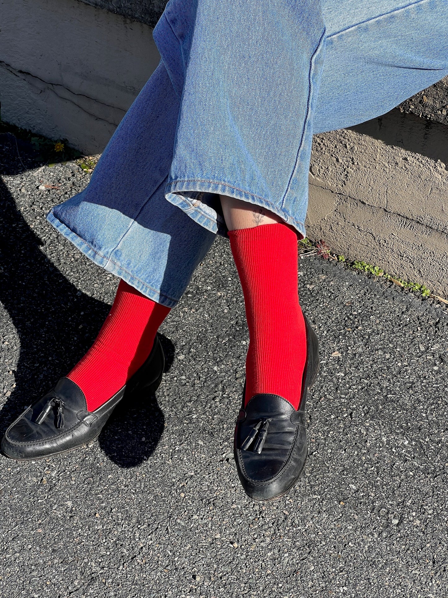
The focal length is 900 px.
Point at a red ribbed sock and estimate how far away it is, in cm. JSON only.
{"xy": [272, 309], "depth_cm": 115.0}
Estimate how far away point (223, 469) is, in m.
1.326
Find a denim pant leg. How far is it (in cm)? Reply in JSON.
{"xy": [138, 204], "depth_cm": 124.9}
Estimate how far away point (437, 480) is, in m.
1.316
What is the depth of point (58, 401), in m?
1.288
